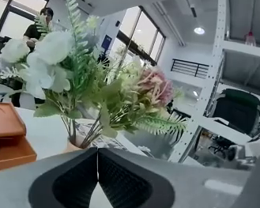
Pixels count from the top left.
Operator: Could you figure out which of the spot at pixel 157,179 and the spot at pixel 70,93 is farther away?
Robot: The spot at pixel 70,93.
Operator: depth of the spot at pixel 18,41
Robot: 88 mm.
Operator: How much farther away does the spot at pixel 61,149 sit than the spot at pixel 148,92?
Robot: 138 mm.
Operator: I want the one farther from the camera, the spot at pixel 61,70 or the spot at pixel 112,128.
Robot: The spot at pixel 112,128.
Operator: how far is it the spot at pixel 18,41 to the spot at pixel 70,93
Robot: 93 mm.
Operator: Calculate the distance from the spot at pixel 61,149 to the spot at pixel 148,92.
Robot: 303 mm.
